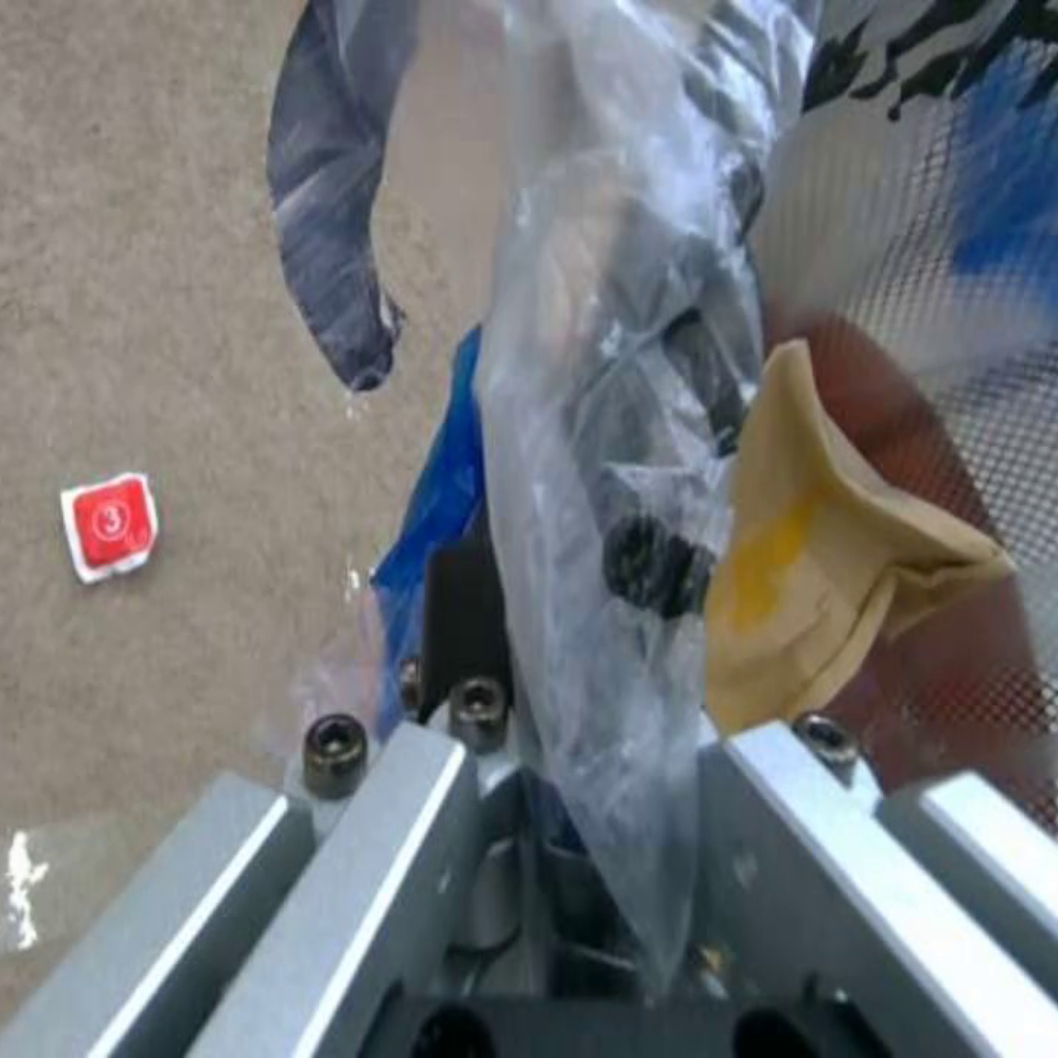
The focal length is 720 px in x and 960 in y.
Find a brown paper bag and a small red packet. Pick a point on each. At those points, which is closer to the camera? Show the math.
Brown paper bag: pixel (829, 557), depth ≈ 18.2 cm
Small red packet: pixel (110, 526), depth ≈ 40.7 cm
Compare the depths: 18.2 < 40.7
Answer: brown paper bag
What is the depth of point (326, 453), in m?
0.47
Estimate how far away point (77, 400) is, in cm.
42.9
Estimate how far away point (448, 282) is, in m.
0.54
